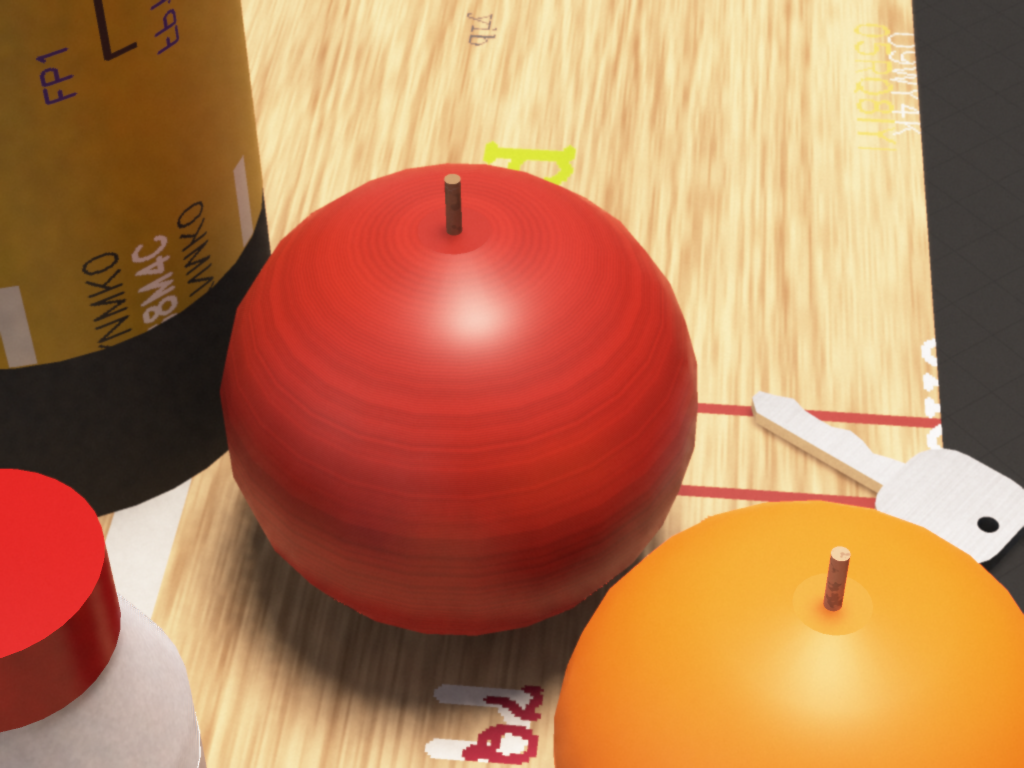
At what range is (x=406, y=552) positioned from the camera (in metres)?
0.31

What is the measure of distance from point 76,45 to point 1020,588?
186 millimetres

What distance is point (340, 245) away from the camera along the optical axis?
31.7 cm

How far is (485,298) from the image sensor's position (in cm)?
30.6

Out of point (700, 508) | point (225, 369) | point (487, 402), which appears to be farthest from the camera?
point (700, 508)

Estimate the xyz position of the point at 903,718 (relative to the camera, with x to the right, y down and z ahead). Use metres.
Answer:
(0.050, 0.043, 0.259)

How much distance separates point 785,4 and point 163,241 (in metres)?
0.20

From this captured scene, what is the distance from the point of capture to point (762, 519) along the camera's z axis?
0.28 meters

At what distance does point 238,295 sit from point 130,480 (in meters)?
0.04

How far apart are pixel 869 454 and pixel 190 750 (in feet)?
0.54

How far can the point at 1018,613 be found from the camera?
28.1 centimetres

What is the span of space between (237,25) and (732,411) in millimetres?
120

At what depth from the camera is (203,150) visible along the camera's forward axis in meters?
0.34

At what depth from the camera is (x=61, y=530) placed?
9.38 inches

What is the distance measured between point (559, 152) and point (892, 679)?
210 mm

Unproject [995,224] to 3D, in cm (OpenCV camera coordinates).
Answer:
(10.3, -3.4, 42.9)

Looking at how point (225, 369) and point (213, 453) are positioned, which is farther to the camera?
point (213, 453)

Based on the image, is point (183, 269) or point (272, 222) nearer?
point (183, 269)

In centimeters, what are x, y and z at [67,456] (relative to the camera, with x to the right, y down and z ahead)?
(-7.9, 1.3, 35.9)

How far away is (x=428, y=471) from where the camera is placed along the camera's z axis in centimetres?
30.3

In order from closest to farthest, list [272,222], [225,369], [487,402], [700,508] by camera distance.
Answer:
[487,402] → [225,369] → [700,508] → [272,222]

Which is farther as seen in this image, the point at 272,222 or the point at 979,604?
the point at 272,222

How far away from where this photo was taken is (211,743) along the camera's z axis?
0.34m
